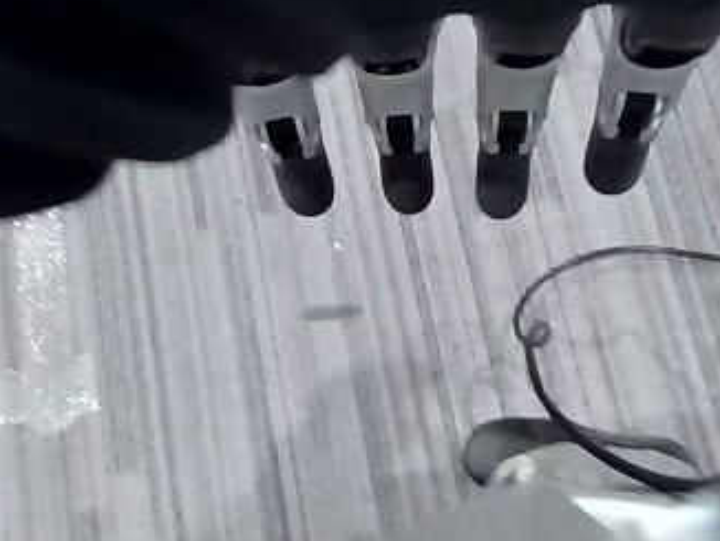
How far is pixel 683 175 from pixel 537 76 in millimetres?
538

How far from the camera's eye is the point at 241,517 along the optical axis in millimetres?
630

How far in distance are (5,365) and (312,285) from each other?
30.1cm

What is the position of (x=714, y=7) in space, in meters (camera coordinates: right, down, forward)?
(0.054, -0.040, 0.102)

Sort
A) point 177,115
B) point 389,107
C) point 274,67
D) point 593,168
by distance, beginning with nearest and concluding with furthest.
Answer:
point 177,115 < point 274,67 < point 389,107 < point 593,168

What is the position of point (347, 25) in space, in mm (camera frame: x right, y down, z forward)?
(-2, -32, 91)

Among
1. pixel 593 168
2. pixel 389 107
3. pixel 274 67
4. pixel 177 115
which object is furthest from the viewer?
pixel 593 168

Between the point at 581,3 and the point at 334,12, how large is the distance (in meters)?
0.036

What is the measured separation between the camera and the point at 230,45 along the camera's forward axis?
3.65 inches

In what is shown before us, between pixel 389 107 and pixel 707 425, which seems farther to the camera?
pixel 707 425

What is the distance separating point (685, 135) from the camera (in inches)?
24.55

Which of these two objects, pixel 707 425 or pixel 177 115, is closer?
pixel 177 115

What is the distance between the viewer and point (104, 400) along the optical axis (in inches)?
26.28

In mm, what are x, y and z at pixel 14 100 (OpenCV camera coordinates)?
(-33, -17, 70)

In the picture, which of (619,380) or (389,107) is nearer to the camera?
(389,107)

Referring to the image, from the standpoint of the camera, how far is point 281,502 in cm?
62.5

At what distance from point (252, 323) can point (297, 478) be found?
0.483 ft

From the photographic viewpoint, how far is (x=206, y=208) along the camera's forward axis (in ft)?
2.263

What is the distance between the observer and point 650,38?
11.6 centimetres

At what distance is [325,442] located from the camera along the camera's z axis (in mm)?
629

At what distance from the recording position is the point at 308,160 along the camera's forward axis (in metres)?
0.214

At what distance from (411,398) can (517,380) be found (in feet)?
0.314

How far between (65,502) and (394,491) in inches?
11.88
